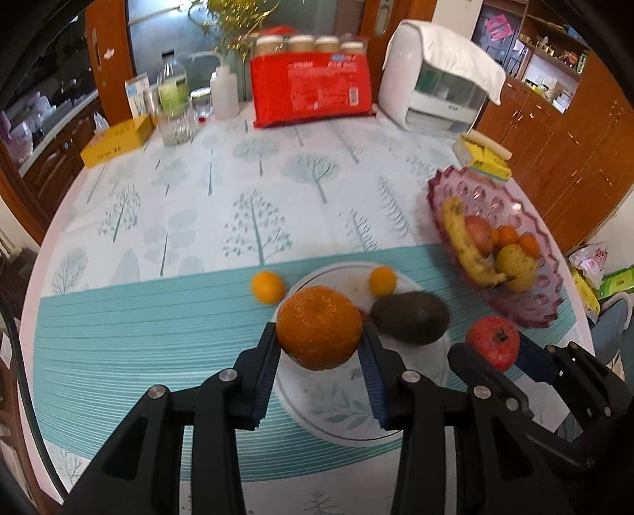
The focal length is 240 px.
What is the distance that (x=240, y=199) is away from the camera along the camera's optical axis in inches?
12.71

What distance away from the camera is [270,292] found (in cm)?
23.3

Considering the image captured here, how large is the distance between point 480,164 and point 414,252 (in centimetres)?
33.4

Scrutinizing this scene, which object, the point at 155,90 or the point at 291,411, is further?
the point at 155,90

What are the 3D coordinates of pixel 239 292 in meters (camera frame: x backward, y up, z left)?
(-0.254, -0.026, 0.082)

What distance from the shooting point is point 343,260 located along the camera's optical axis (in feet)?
0.948

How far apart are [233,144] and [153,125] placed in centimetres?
27.6

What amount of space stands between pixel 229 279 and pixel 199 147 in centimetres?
30.3

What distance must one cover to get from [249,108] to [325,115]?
0.198 metres

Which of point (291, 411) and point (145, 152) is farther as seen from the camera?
point (145, 152)

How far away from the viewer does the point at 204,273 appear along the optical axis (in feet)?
0.854

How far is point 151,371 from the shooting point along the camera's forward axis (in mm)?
196

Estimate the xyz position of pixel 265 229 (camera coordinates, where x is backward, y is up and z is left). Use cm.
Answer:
(-29.9, 4.8, 6.3)

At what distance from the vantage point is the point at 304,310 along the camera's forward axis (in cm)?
10.2

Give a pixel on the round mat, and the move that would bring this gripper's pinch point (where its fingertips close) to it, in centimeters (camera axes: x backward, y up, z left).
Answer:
(340, 412), offset (-7.1, -10.2, -2.4)

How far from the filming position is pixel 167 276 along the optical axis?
252mm

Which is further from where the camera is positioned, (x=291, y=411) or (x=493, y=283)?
(x=493, y=283)

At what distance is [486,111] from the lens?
56.52 inches
